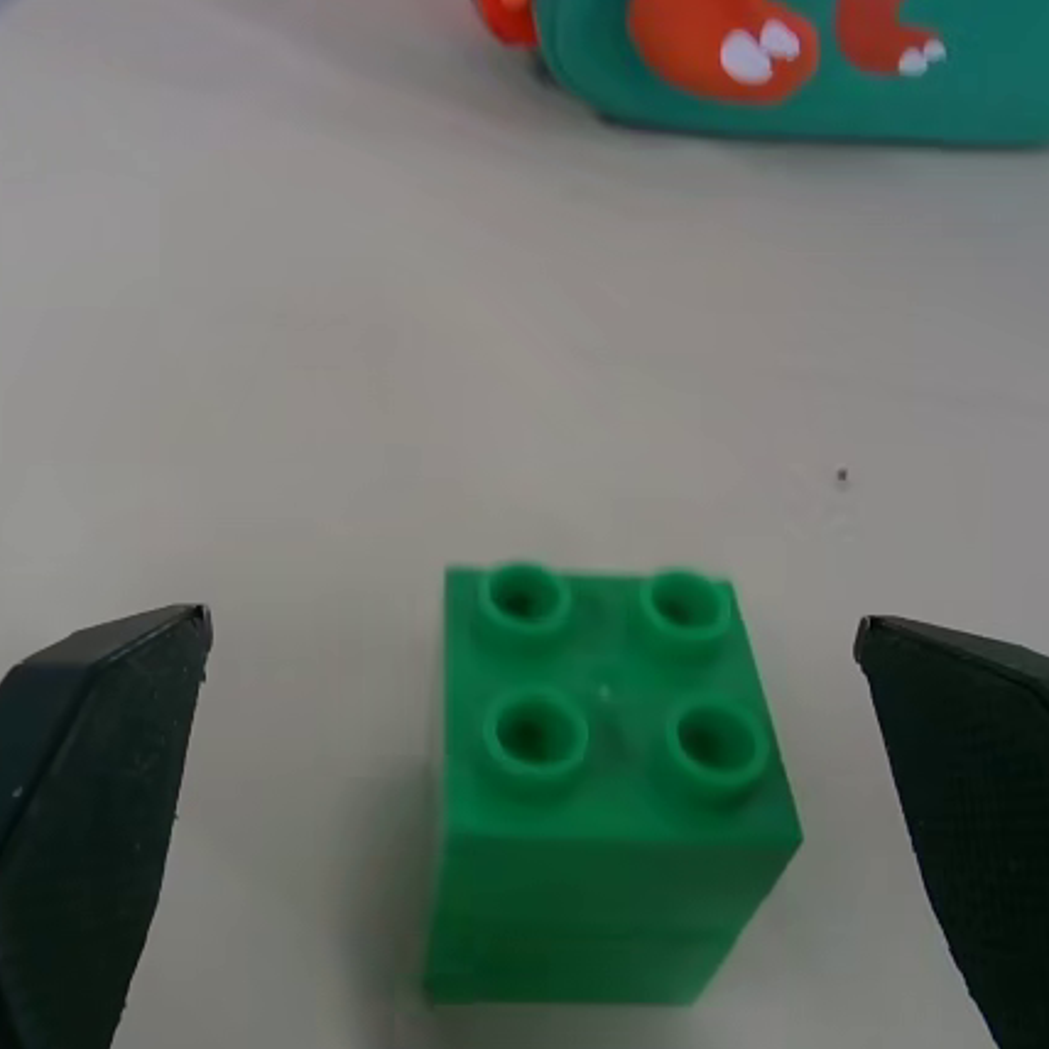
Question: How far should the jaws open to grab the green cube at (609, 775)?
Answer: The physical width of the green cube at (609, 775) comes out to 3.3 centimeters.

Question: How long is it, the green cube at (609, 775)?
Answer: Lengthwise, the green cube at (609, 775) comes in at around 4.9 centimeters.

